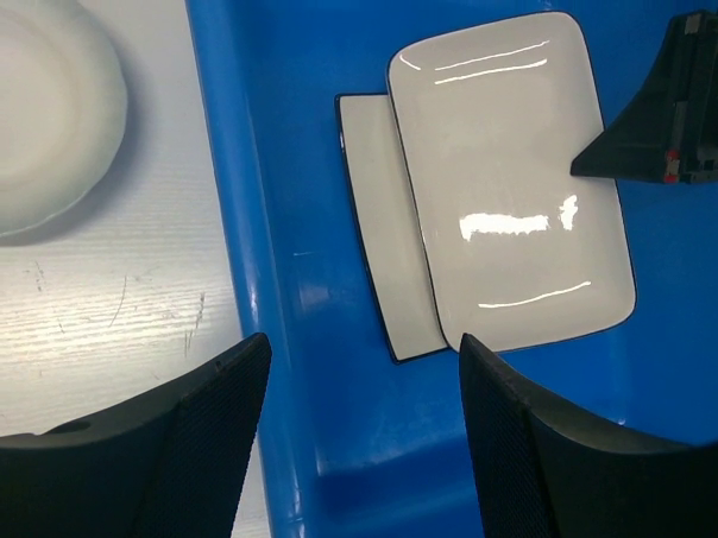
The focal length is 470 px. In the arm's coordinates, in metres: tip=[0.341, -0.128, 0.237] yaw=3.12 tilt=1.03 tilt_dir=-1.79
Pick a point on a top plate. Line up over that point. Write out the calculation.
Top plate: pixel (497, 107)
Going straight down, the gripper lands at: (282, 340)
Gap right in the picture ≈ 0.153 m
Gap up in the picture ≈ 0.184 m
Picture right, in the arm's axes = (cos(yaw), sin(yaw)) = (cos(3.12), sin(3.12)) = (-1.000, 0.022)
Picture up, in the arm's axes = (-sin(yaw), cos(yaw)) = (-0.022, -1.000)
Move = gap right · picture right + gap up · picture up = 0.153 · (-1.000, 0.022) + 0.184 · (-0.022, -1.000) = (-0.157, -0.181) m
Target = tip + move = (0.341, -0.128) + (-0.157, -0.181) = (0.184, -0.309) m
Distance to move = √((-0.157)² + (-0.181)²) = 0.240 m
Already lined up (within 0.02 m)? 0.240 ≥ 0.02, so no
